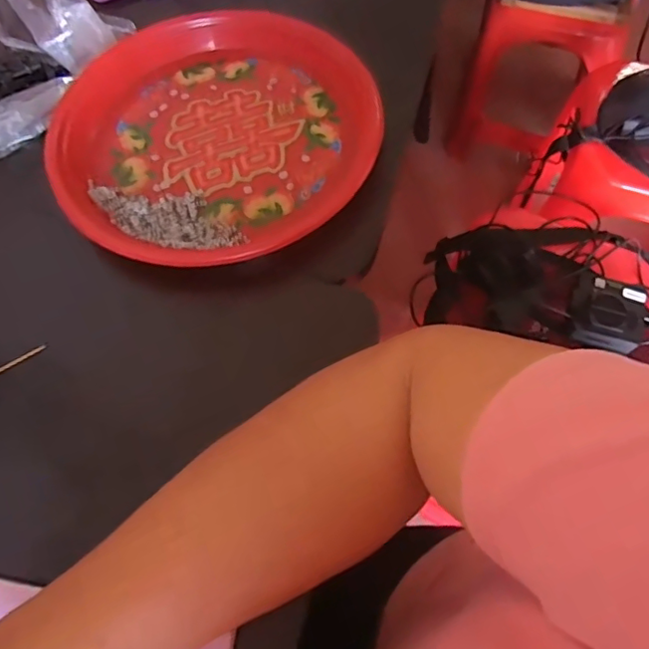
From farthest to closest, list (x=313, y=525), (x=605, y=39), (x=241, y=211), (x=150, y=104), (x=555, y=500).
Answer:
(x=605, y=39), (x=150, y=104), (x=241, y=211), (x=313, y=525), (x=555, y=500)

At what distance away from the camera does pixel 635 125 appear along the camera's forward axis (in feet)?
2.363

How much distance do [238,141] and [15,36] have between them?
0.665ft

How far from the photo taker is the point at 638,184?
2.379 ft

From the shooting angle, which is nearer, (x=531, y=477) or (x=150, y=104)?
(x=531, y=477)

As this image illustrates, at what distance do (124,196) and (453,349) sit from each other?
0.271 m

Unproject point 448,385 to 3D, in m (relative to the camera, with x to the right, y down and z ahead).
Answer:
(0.063, 0.029, 0.291)

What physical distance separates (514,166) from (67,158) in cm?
105.5

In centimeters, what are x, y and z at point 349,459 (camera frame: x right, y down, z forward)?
(1.4, 6.0, 28.4)

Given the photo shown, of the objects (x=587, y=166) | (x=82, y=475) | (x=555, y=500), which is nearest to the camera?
(x=555, y=500)

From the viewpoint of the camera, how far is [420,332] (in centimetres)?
30.6

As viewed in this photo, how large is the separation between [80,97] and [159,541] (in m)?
0.322

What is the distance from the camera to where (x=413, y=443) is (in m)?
0.288

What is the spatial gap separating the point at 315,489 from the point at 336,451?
19 millimetres

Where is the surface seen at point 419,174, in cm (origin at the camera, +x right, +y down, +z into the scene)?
(22.5, -35.2, 129.8)

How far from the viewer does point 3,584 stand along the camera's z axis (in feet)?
1.151

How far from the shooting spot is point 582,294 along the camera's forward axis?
2.050ft

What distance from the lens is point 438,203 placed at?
4.148 ft

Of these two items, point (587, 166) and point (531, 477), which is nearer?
point (531, 477)

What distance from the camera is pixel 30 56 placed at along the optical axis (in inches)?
19.27

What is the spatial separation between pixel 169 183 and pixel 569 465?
345 mm

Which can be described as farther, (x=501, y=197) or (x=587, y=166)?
(x=501, y=197)

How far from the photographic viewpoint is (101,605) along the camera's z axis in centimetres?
28.2
